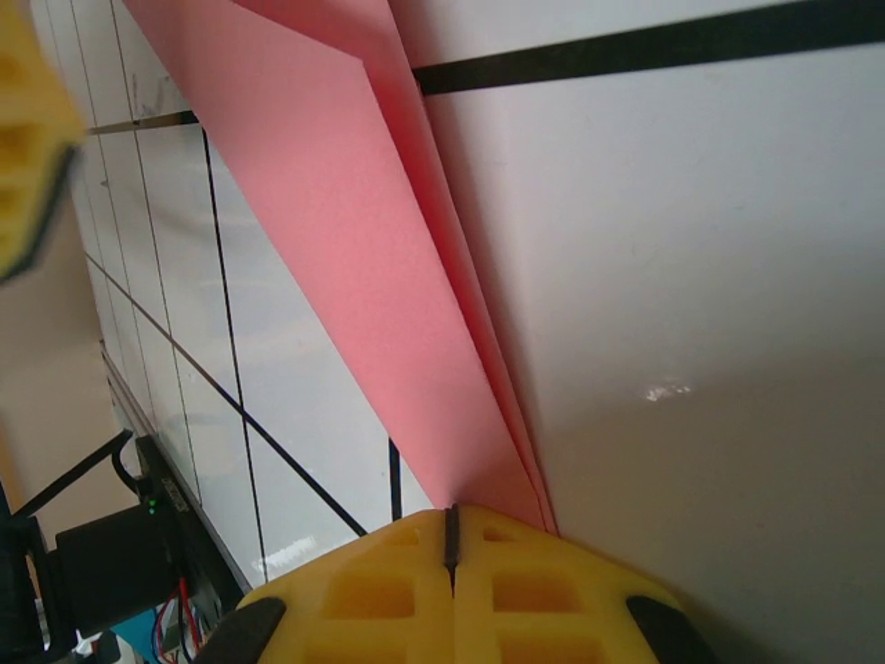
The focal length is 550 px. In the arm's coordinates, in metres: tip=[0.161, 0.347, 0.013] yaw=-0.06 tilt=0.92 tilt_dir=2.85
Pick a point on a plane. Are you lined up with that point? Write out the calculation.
Plane: at (367, 249)
Where the gripper would land if it went straight down: (477, 527)
Gap right in the image ≈ -0.017 m
Gap up in the image ≈ 0.048 m
Image right, in the arm's axes = (cos(yaw), sin(yaw)) = (cos(-0.06), sin(-0.06)) = (0.998, -0.060)
Image up, in the arm's axes = (-sin(yaw), cos(yaw)) = (0.060, 0.998)
Move = gap right * image right + gap up * image up = -0.017 * (0.998, -0.060) + 0.048 * (0.060, 0.998) = (-0.014, 0.049) m
New position = tip + move = (0.161, 0.347) + (-0.014, 0.049) = (0.147, 0.396) m
Distance to move = sqrt((-0.014)^2 + 0.049^2) = 0.051 m
Lined up (within 0.02 m)? 0.051 >= 0.02, so no
